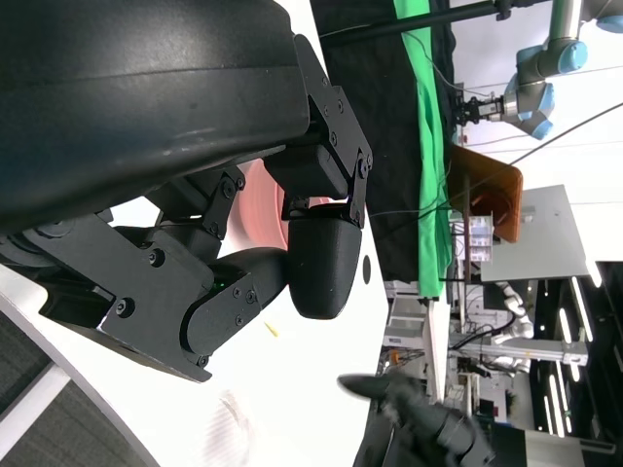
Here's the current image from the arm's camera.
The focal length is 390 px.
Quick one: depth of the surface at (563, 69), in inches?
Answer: About 47.3 in
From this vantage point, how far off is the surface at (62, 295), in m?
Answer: About 0.081 m
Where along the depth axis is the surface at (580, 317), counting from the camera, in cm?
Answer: About 441.1 cm
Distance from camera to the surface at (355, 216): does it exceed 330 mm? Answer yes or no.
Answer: No
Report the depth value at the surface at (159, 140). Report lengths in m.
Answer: About 0.063 m
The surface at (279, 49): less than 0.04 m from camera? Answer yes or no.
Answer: No
